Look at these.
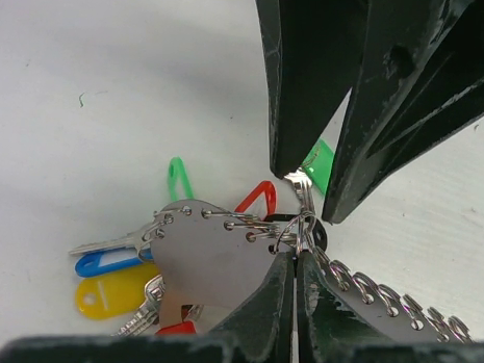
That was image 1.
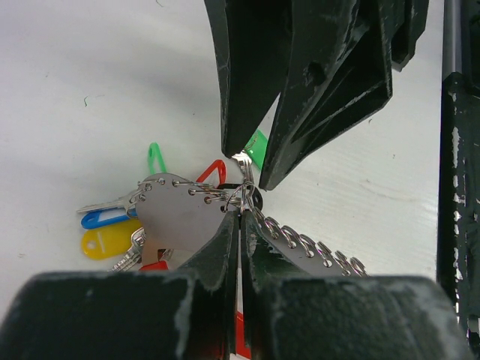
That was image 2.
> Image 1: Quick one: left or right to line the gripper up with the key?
left
